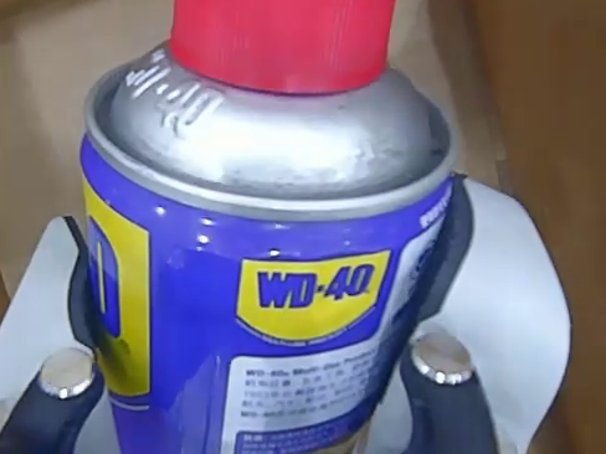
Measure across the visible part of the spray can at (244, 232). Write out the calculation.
Physical size ≈ 5.7 cm
Opposite edges: (89, 245), (442, 216)
Size in the image = √((442 − 89)² + (245 − 216)²) = 354 px
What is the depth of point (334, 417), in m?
0.103
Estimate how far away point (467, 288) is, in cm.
8.9
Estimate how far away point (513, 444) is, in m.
0.085
